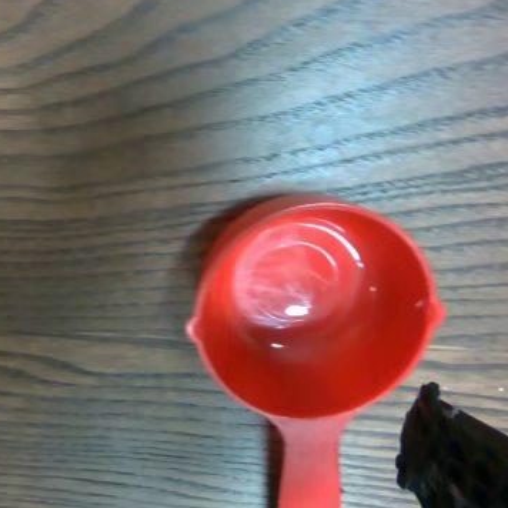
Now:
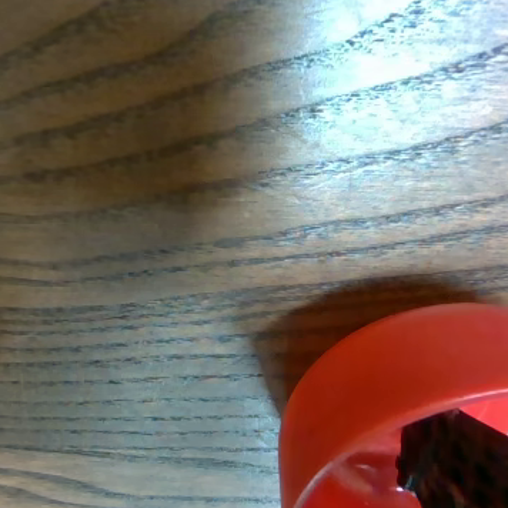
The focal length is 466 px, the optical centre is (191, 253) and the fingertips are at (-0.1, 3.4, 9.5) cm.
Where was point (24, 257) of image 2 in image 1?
[39, 184]
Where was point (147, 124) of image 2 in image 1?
[122, 100]
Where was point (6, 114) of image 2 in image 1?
[36, 92]
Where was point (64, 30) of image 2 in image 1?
[74, 45]
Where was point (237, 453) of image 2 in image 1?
[176, 333]
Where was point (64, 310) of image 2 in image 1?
[62, 221]
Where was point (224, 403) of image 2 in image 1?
[166, 292]
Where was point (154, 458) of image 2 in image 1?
[118, 339]
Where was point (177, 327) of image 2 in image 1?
[135, 233]
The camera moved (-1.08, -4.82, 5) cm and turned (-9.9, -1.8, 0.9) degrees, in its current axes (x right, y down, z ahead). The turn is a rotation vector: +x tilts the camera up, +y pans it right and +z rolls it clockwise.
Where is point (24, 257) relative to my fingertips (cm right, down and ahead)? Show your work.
Match in image 1: (39, 184)
Lens distortion: small
With the camera's turn undone = (39, 184) rotated by (9.9, 1.8, -0.9) degrees = (47, 102)
Parallax in y = 102 − 257 = -155 px
Pixels from centre = 102 − 253 = -151 px
Depth = (focal length × move down − pixels from centre × move ahead) / parallax = (466 × (-4.82) − (-151) × 5) / (-155) = (-2246.12 − (-755)) / (-155) = -1491.12 / (-155) = 9.6 cm
Right of the camera = (x − centre x) × depth / focal length = (24 − 191) × 9.6 / 466 = -3.4 cm
Down from the camera = (y − centre y) × depth / focal length = (257 − 253) × 9.6 / 466 = 0.1 cm
From the fingertips = (right, down, depth) − fingertips = (-3.4, 0.1, 9.6) − (-0.1, 3.4, 9.5) = (-3.3, -3.3, 0.1) cm
Is that point where the fingertips would close? no
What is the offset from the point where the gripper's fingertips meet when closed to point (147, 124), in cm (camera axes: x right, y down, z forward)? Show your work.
Match in image 1: (122, 100)
Lens distortion: small
With the camera's turn undone = (122, 100) rotated by (9.9, 1.8, -0.9) degrees = (129, 6)
Parallax in y = 6 − 124 = -118 px
Pixels from centre = 6 − 253 = -247 px
Depth = (focal length × move down − pixels from centre × move ahead) / parallax = (466 × (-4.82) − (-247) × 5) / (-118) = (-2246.12 − (-1235)) / (-118) = -1011.12 / (-118) = 8.6 cm
Right of the camera = (x − centre x) × depth / focal length = (147 − 191) × 8.6 / 466 = -0.8 cm
Down from the camera = (y − centre y) × depth / focal length = (124 − 253) × 8.6 / 466 = -2.4 cm
From the fingertips = (right, down, depth) − fingertips = (-0.8, -2.4, 8.6) − (-0.1, 3.4, 9.5) = (-0.7, -5.8, -0.9) cm
Is that point where the fingertips would close? no
